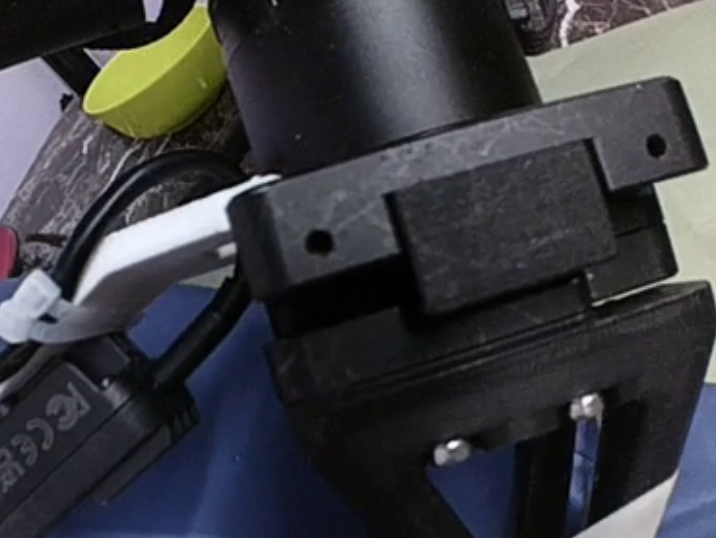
In the real scene, the surface at (x=528, y=100) and the surface at (x=129, y=296) are separated by 7.5cm, point to point.
In the real scene, the surface at (x=346, y=140) and the surface at (x=557, y=470) are separated by 8.5cm, point to point.
In the real scene, the surface at (x=643, y=59) and the surface at (x=334, y=86) are separated by 22.8cm, point to point.
